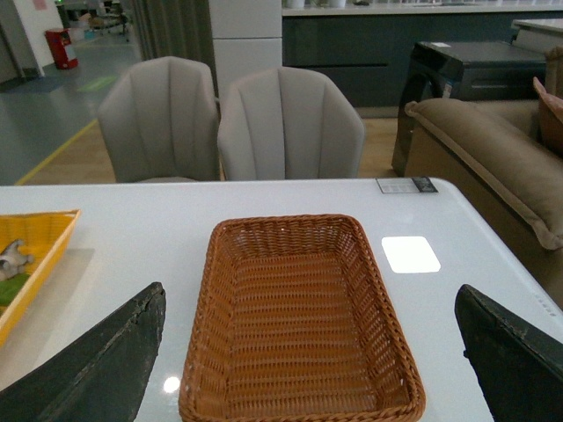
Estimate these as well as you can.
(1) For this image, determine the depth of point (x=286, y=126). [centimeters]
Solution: 112.2 centimeters
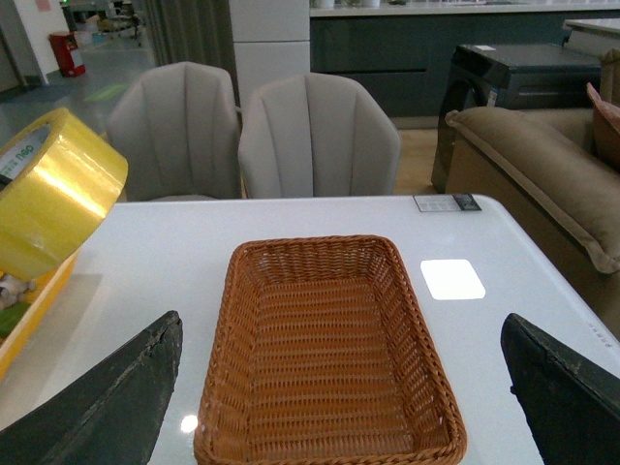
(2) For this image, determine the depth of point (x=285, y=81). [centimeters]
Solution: 107.6 centimeters
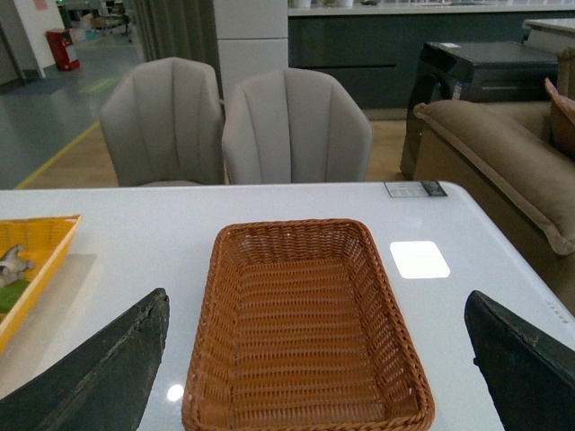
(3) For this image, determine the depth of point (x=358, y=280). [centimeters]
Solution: 54.7 centimeters
